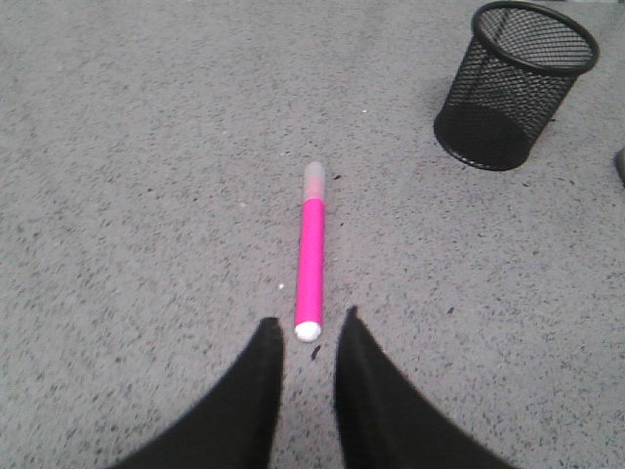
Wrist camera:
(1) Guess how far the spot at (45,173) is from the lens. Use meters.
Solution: 0.330
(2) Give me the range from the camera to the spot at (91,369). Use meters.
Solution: 0.254
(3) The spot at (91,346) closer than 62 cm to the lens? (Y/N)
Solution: Y
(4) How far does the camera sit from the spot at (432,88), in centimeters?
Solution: 44.7
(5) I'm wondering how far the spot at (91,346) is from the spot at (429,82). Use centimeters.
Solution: 35.5
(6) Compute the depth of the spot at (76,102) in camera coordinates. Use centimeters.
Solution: 37.6
